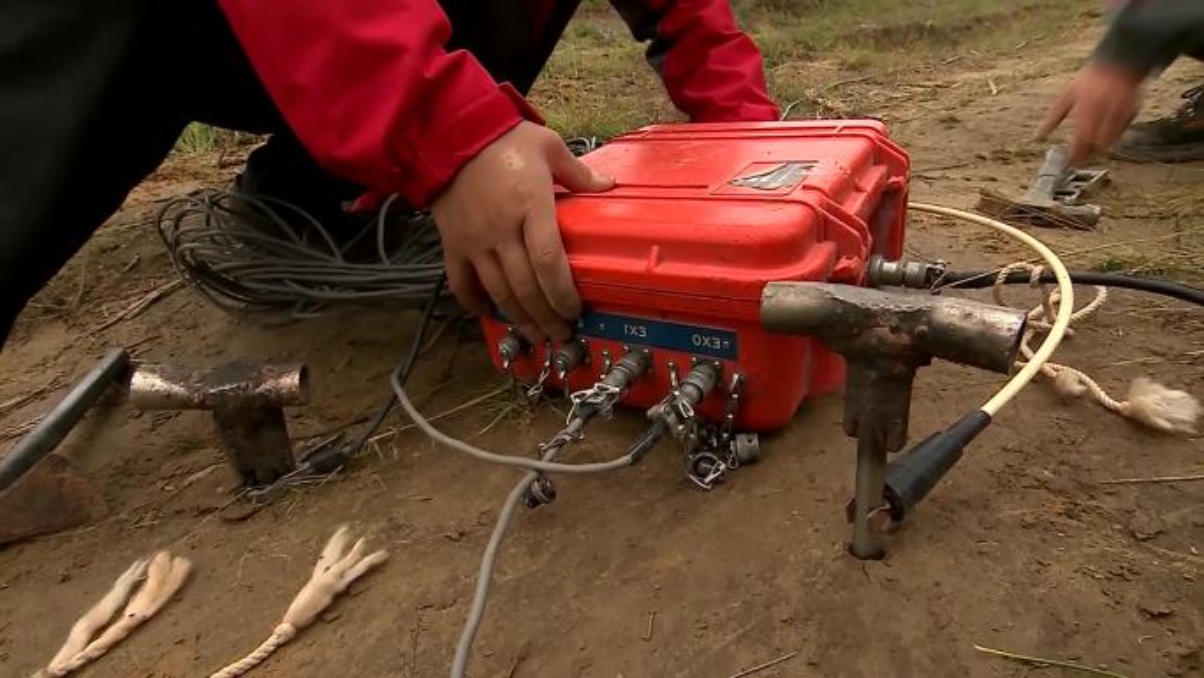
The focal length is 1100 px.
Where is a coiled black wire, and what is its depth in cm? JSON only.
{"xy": [298, 256], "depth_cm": 111.3}
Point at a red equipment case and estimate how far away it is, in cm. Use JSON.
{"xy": [722, 254], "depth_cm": 71.6}
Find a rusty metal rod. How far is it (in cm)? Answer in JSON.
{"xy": [868, 493], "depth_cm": 66.1}
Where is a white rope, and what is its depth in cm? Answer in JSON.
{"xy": [1081, 383], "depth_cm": 81.9}
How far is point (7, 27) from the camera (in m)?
0.747
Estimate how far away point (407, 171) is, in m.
0.744
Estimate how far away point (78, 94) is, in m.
0.776
